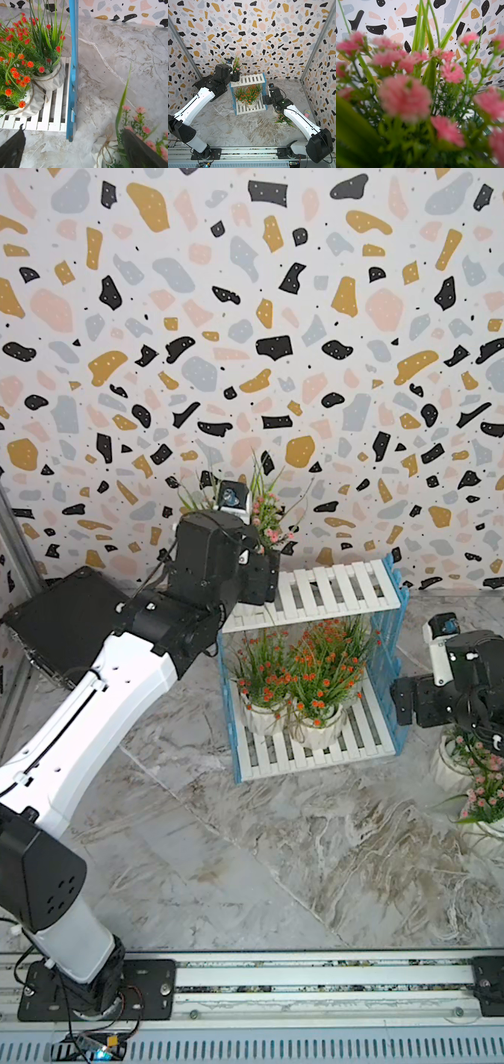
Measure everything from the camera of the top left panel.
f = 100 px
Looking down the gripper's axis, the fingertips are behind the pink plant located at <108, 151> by 49 mm.
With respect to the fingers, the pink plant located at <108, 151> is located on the right.
